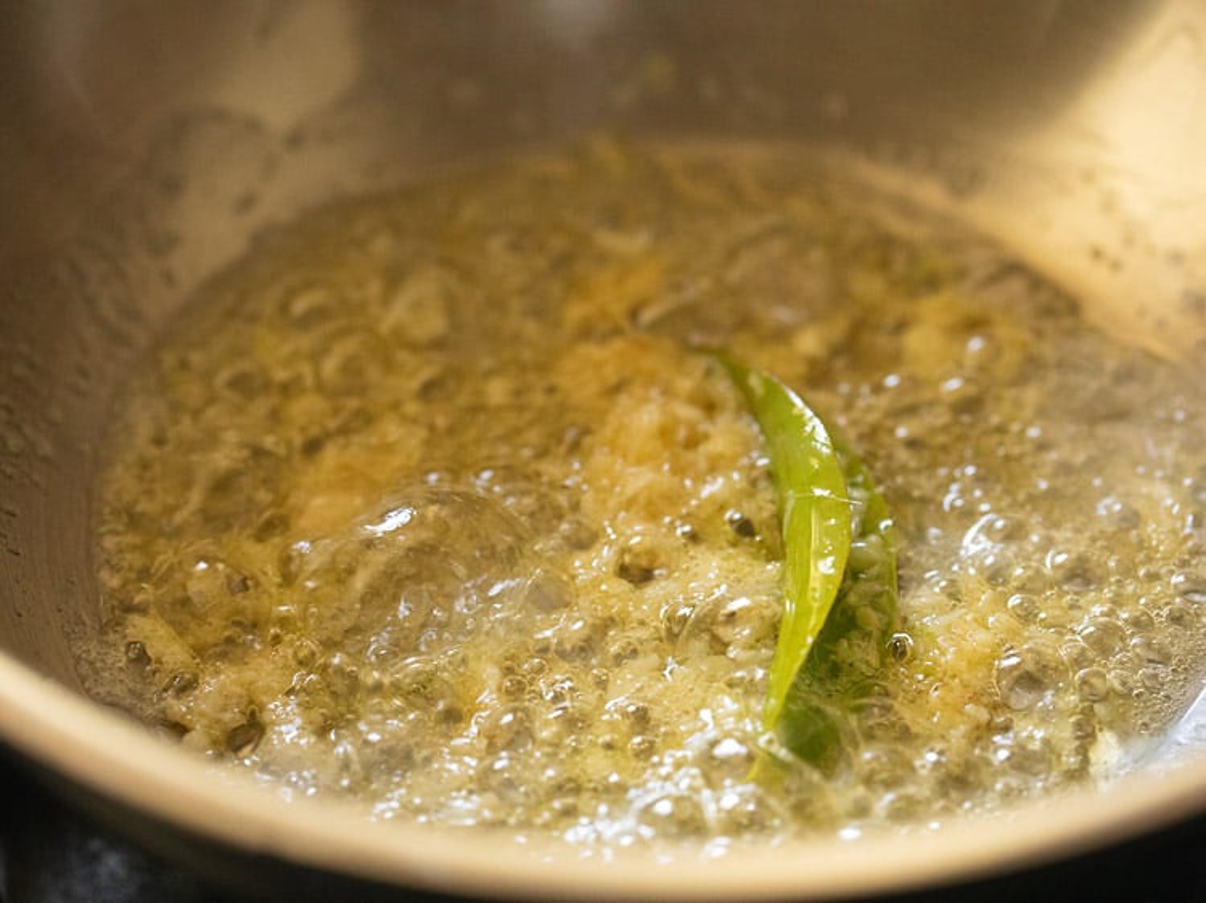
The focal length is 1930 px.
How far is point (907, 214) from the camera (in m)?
0.330
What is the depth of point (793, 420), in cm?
27.9
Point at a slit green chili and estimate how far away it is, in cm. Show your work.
Position in the image: (820, 569)
Endpoints: (795, 392), (833, 765)
Apparent span = √((833 − 795)² + (765 − 392)²) = 375 px
Actual span ≈ 5.0 cm
Distance from the camera = focal length × actual span / apparent span = 1930 × 5.0 / 375 = 25.7 cm
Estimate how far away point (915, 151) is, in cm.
33.6
